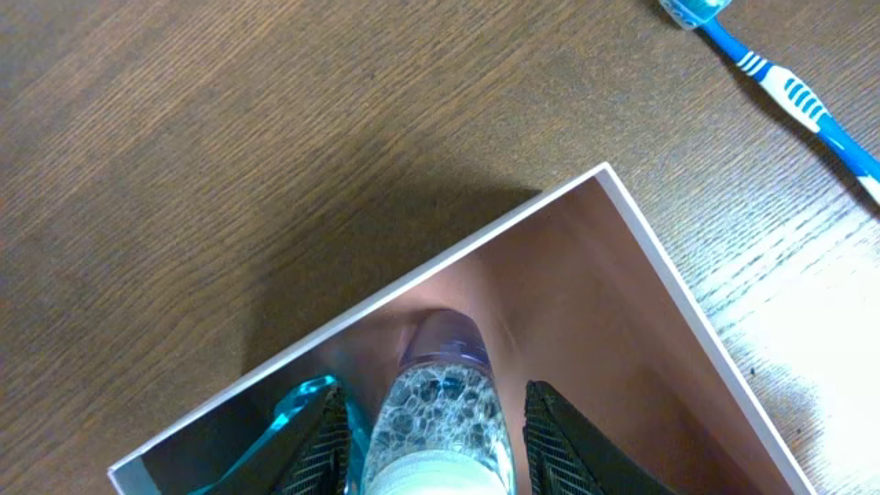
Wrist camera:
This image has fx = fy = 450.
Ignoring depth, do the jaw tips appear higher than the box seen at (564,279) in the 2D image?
No.
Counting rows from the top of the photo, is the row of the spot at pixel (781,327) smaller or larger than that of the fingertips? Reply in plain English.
The row number is smaller for the spot at pixel (781,327).
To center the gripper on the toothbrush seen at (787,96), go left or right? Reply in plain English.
To center on the toothbrush seen at (787,96), the arm must translate right.
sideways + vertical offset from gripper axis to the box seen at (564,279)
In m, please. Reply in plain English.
The in-plane displacement from the gripper axis to the box seen at (564,279) amounts to 0.064 m to the right and 0.045 m down.
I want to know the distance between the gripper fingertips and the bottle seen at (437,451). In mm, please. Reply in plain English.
Straight-line range from the fingertips to the bottle seen at (437,451): 25 mm.
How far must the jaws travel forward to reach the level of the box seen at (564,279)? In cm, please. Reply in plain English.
Measured along the approach axis, the fingertips are short of the box seen at (564,279) by 13.0 cm.
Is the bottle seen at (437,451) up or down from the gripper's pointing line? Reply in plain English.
To aim directly at the bottle seen at (437,451), the end effector must shift, in its own frame, down.
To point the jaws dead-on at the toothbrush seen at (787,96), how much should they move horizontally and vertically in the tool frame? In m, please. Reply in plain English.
The alignment correction needed for the toothbrush seen at (787,96) in the gripper's frame is 0.168 m to the right and 0.044 m up.
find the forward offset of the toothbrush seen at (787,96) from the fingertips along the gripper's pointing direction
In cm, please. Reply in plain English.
Along the tool axis, the toothbrush seen at (787,96) sits beyond the tool tip by 15.4 cm.
